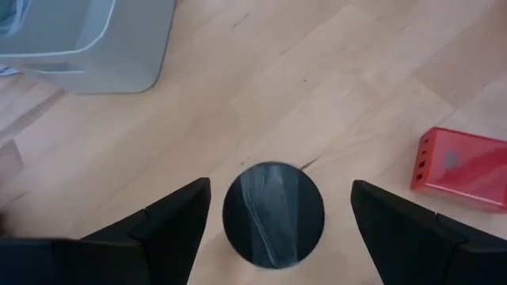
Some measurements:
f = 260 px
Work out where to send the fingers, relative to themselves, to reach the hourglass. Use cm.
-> Left by 0.3 centimeters, down by 1.2 centimeters and back by 0.1 centimeters
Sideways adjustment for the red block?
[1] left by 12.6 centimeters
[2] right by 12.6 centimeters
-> [2]
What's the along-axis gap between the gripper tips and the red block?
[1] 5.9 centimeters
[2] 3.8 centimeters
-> [1]
